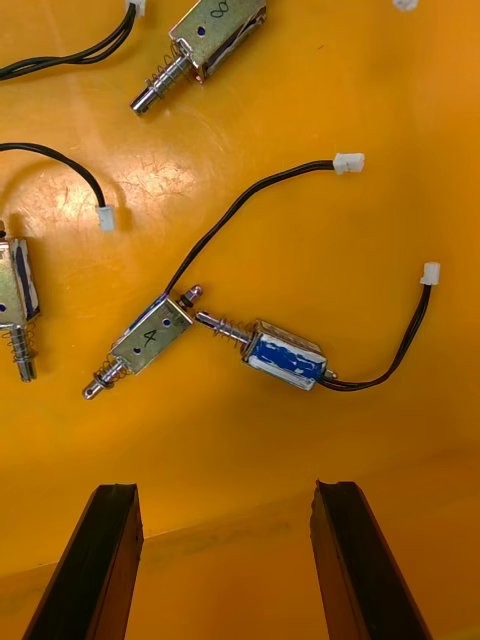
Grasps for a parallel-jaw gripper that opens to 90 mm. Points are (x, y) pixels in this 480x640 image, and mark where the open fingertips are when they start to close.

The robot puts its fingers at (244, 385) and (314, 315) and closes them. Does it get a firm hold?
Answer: Yes

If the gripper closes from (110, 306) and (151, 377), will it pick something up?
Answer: Yes

